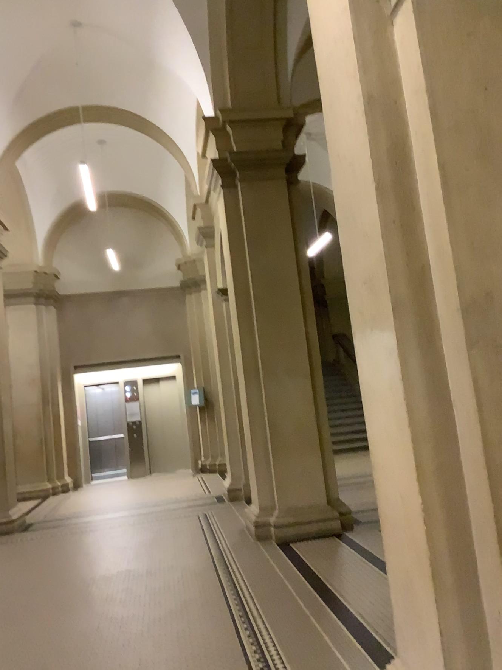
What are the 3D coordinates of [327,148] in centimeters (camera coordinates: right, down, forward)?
(36, -88, 283)

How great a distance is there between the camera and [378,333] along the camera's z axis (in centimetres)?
250

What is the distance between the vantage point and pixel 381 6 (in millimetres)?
2478

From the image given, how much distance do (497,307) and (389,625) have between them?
2.12 metres

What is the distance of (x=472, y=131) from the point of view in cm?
232

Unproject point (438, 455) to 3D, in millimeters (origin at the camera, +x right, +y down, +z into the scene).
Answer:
(715, 459, 2320)

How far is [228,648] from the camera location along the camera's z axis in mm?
3777

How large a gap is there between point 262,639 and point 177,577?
1.38m

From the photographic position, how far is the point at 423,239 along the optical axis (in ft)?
7.92

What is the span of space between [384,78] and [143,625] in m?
3.75

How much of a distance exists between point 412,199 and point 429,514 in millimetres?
1242

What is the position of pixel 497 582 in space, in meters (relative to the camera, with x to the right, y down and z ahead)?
(0.88, 0.88, 2.17)

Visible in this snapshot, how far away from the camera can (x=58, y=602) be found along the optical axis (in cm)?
471

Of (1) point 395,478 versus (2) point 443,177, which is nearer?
(2) point 443,177

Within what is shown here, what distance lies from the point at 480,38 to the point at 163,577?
175 inches

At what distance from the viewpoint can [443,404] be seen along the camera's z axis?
2.32 metres

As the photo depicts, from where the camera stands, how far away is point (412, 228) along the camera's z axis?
2.43 metres

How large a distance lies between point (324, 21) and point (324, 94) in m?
0.31

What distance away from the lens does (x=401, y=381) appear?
96.2 inches
